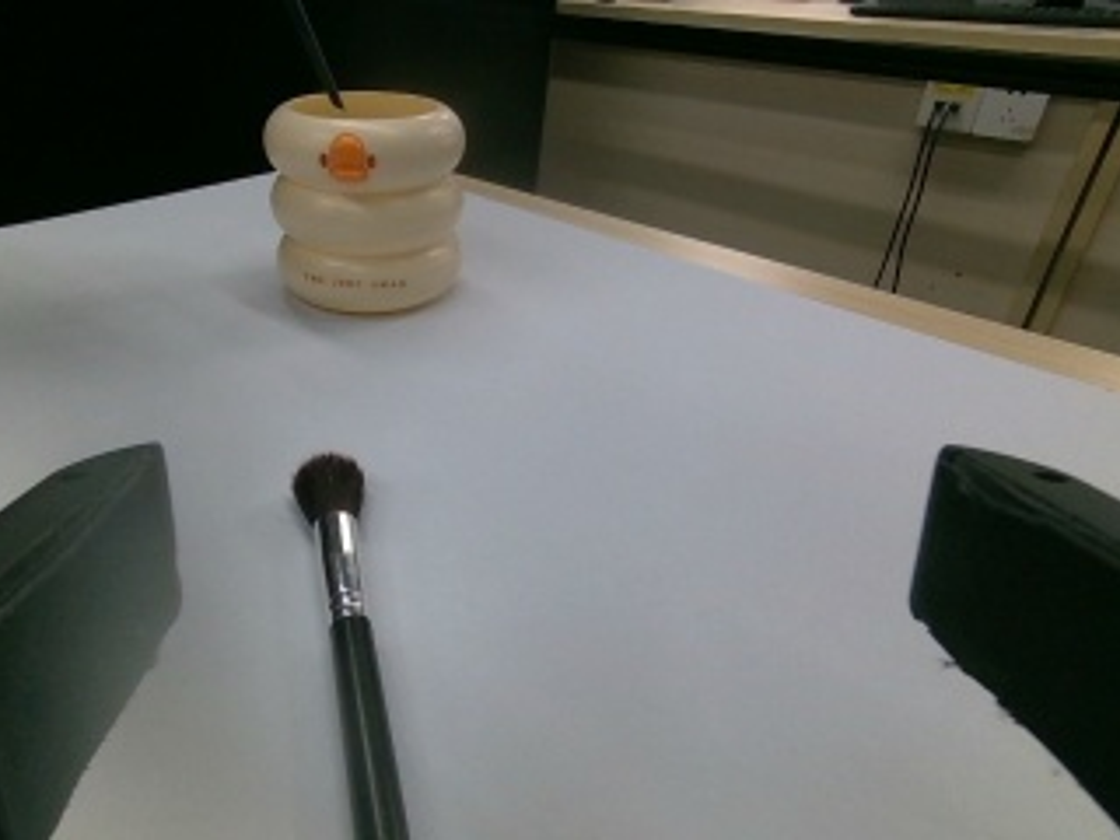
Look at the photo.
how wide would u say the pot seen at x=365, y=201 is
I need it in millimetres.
Best guess: 97 mm.
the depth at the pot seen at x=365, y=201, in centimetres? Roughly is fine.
About 37 cm.
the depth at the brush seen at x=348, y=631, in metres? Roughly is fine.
0.21 m, roughly.
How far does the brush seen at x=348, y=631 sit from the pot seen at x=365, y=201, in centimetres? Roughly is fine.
Estimated: 23 cm.
